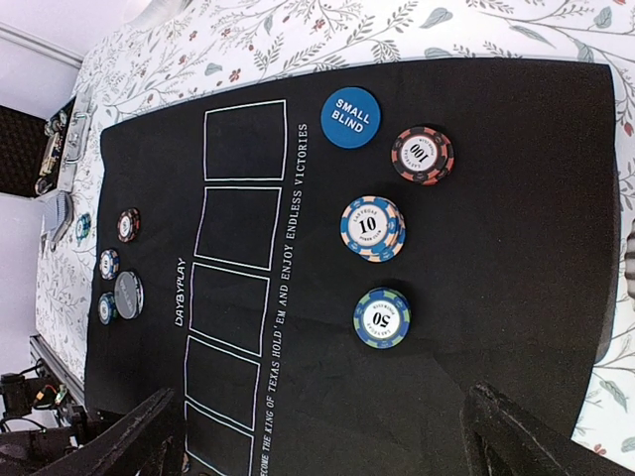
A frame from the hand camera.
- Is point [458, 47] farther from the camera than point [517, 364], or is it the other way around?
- point [458, 47]
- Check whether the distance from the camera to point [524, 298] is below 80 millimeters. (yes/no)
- no
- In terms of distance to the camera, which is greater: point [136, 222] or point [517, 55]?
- point [136, 222]
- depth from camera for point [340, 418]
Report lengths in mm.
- around 237 millimeters
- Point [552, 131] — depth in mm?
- around 183 millimeters
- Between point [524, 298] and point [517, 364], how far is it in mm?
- around 44 millimeters
